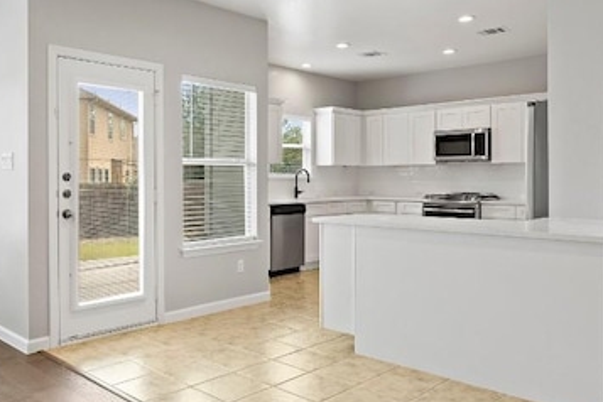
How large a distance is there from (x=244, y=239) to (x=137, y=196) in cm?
122

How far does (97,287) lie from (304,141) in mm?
4381

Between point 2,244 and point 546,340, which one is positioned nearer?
point 546,340

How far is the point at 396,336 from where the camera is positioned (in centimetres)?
371

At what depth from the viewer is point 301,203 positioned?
291 inches

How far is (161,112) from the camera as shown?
15.0 ft

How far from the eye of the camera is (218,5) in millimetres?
4989

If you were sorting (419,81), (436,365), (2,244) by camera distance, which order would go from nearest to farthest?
(436,365) → (2,244) → (419,81)

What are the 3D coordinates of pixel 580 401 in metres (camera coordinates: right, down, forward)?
(1.38, 0.99, 2.99)

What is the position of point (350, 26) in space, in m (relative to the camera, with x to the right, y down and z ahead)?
(0.48, -1.73, 5.71)

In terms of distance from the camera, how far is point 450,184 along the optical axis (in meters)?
8.02

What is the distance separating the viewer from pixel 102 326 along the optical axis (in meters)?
4.28

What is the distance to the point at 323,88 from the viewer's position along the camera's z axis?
27.5ft

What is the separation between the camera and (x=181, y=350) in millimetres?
3971

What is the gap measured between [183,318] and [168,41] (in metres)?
2.28

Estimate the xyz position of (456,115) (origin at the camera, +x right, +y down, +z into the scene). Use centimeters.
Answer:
(199, -110, 752)

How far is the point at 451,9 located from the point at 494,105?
90.4 inches

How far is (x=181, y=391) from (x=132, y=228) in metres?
1.61

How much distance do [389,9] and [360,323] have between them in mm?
2868

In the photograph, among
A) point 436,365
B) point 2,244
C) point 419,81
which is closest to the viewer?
point 436,365

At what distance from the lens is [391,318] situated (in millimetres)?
3731

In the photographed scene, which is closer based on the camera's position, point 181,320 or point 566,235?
point 566,235
